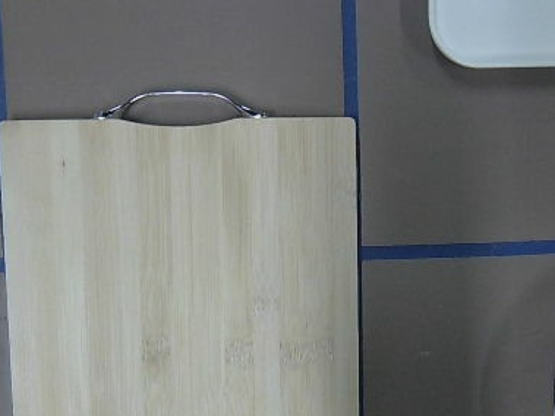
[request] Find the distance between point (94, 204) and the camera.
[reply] about 47.1cm
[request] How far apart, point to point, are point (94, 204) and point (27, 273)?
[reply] about 6.6cm
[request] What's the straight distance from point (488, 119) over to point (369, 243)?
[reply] about 12.1cm
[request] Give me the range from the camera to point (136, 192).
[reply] about 46.9cm
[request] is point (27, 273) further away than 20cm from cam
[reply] yep
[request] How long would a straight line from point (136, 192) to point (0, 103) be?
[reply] about 11.4cm
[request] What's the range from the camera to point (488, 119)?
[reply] about 47.5cm
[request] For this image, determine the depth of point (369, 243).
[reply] about 48.0cm
